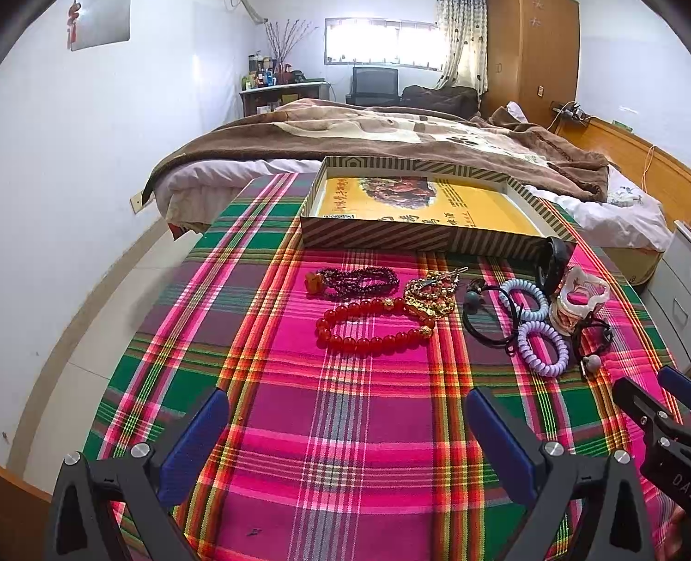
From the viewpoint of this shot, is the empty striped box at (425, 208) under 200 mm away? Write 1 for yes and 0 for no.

0

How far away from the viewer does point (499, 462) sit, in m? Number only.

0.069

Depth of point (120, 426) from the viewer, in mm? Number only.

132

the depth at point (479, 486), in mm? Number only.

114

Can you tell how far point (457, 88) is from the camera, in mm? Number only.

2035

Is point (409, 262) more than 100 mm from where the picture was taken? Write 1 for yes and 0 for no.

1

